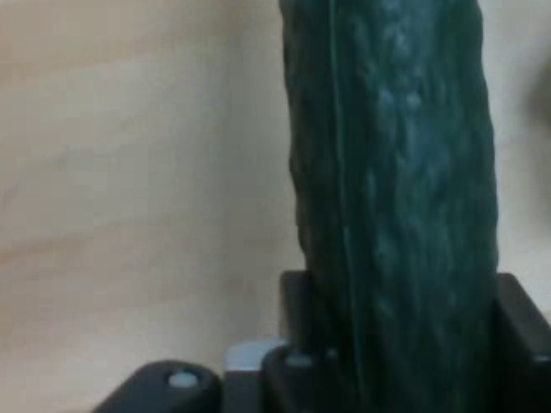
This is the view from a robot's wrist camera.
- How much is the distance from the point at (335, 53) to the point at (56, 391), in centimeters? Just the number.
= 16.5
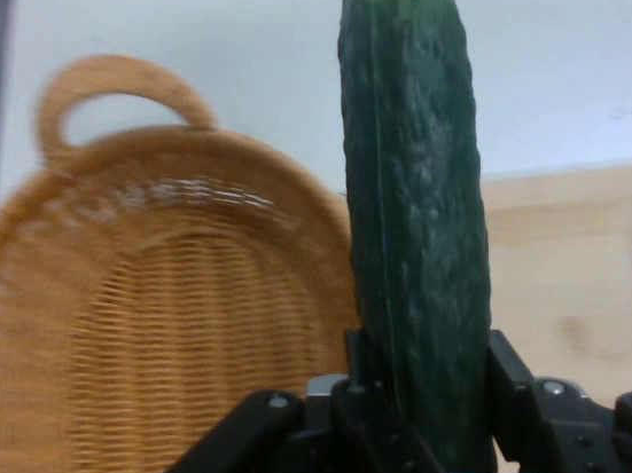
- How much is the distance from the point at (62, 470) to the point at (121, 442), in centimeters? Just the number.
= 3.7
